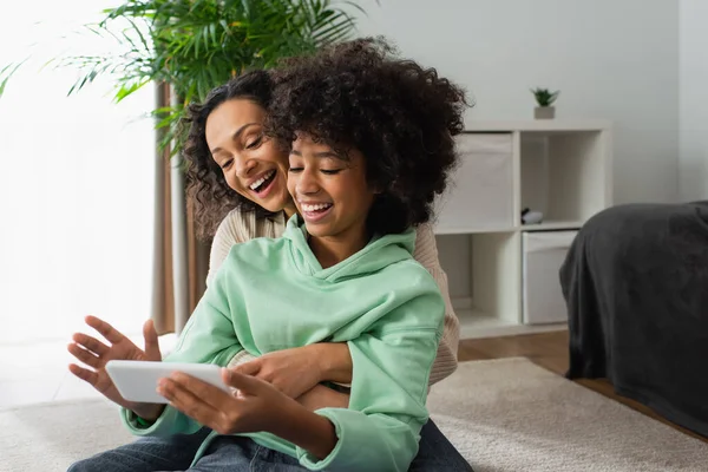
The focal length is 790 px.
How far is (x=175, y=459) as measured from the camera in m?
1.11

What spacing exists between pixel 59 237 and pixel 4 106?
532 mm

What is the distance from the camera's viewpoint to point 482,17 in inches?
134

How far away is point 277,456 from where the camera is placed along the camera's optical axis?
102cm

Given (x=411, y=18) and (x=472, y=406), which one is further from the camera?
(x=411, y=18)

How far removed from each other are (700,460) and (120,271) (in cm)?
227

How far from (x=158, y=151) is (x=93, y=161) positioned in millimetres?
405

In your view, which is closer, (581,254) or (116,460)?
(116,460)

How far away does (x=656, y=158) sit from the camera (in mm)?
3756

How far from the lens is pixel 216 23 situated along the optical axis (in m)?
2.27

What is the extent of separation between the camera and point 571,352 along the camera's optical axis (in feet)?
7.69

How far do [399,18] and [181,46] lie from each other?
1237 mm

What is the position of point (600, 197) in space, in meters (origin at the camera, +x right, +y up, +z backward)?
(0.99, 0.15, -3.18)

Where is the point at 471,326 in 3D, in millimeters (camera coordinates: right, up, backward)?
(458, -352, -3066)

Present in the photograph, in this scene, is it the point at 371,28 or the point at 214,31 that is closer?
the point at 214,31

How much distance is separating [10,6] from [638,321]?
246 centimetres

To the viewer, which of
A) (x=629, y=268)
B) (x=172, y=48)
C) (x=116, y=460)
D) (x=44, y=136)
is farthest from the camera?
(x=44, y=136)

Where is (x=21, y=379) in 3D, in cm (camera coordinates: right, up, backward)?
(-110, -47, -259)

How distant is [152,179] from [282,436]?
233 centimetres

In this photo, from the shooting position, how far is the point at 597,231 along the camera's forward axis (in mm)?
2203

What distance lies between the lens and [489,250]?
10.8 ft

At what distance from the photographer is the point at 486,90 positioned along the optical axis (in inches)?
135

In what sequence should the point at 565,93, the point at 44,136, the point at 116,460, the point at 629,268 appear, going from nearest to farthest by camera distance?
the point at 116,460, the point at 629,268, the point at 44,136, the point at 565,93
